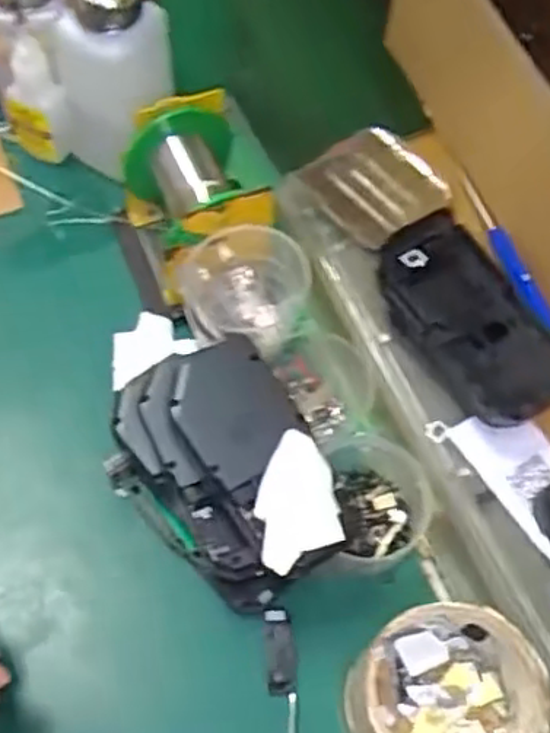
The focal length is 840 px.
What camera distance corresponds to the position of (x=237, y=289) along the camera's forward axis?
48.6cm

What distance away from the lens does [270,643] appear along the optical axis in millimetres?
429

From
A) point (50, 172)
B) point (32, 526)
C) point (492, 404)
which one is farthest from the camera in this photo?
point (50, 172)

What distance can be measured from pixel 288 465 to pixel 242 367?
0.180ft

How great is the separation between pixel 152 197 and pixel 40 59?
0.10m

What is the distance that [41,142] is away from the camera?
55.7cm

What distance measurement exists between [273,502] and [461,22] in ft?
0.95

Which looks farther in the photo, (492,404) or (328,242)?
(328,242)

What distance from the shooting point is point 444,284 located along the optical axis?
1.443 ft

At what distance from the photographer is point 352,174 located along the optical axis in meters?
0.50

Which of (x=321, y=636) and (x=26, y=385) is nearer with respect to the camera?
(x=321, y=636)

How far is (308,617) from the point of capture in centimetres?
43.5

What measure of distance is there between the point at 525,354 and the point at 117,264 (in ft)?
0.83

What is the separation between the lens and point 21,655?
0.42m

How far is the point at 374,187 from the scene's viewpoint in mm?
500

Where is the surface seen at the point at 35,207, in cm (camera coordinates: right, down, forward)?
(-15.8, -10.3, 55.4)

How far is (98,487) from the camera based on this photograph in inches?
18.22

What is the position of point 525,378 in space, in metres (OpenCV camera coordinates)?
(0.120, 0.007, 0.416)

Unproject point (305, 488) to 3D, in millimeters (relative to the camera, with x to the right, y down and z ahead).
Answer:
(14, 58, 393)

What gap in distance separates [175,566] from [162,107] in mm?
258

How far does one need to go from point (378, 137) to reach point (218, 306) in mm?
137

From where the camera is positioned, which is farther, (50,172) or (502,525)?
(50,172)

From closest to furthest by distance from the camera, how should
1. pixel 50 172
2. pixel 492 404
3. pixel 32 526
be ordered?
1. pixel 492 404
2. pixel 32 526
3. pixel 50 172
